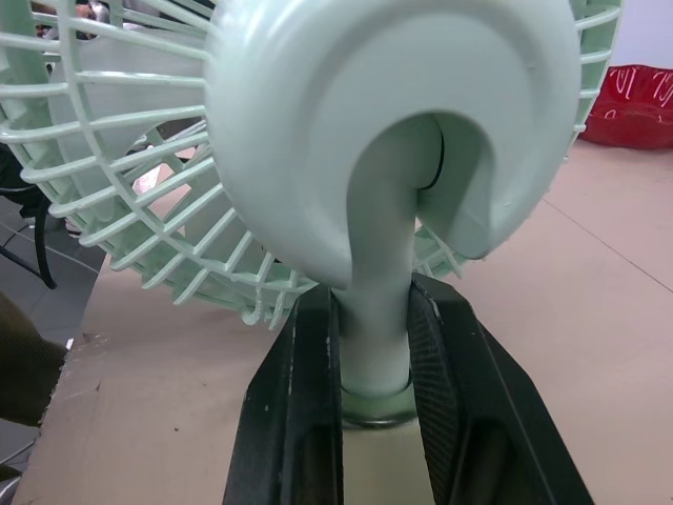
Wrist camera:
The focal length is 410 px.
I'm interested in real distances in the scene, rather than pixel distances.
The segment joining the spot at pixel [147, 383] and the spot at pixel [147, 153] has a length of 19.0 cm.
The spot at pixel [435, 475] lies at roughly 7.0 cm from the camera.
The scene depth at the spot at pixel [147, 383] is 23.0 cm.
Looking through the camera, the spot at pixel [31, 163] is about 7.7 cm away.
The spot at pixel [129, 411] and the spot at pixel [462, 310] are 20.8 cm apart.
